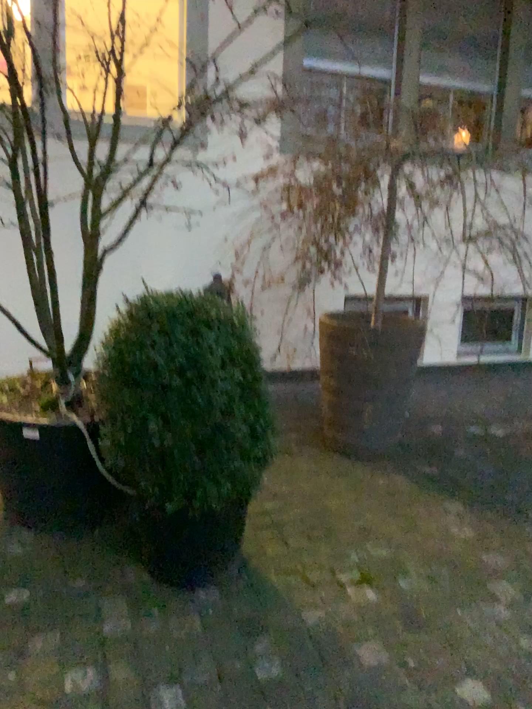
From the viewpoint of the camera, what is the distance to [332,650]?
1840 mm

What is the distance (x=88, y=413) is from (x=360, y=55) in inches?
135

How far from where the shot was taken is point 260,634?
1.84 metres

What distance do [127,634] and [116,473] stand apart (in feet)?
1.70

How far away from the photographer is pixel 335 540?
7.77 ft

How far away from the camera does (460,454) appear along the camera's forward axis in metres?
3.05

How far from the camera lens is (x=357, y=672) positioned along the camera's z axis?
1.81 metres

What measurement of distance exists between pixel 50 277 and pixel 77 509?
2.99ft

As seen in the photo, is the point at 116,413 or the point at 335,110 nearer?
the point at 116,413

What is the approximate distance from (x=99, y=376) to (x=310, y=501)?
115cm

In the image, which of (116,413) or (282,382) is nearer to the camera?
(116,413)

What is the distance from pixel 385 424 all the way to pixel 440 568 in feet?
3.51

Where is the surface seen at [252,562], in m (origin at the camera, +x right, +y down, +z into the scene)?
(-0.05, 0.79, 2.14)

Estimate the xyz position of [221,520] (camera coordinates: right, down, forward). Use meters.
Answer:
(-0.15, 0.61, 2.06)

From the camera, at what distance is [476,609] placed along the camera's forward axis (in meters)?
1.90

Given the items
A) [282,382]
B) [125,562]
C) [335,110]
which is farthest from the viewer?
[282,382]

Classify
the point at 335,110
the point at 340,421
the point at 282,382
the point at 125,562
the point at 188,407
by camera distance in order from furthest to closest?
1. the point at 282,382
2. the point at 340,421
3. the point at 335,110
4. the point at 125,562
5. the point at 188,407

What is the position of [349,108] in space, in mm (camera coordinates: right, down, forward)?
(351, -994, 2445)

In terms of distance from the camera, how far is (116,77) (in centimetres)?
208

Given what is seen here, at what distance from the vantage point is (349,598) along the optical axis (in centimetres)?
211

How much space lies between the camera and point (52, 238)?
3740 mm

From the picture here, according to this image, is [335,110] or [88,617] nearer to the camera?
[88,617]

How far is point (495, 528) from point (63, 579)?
1.70 metres
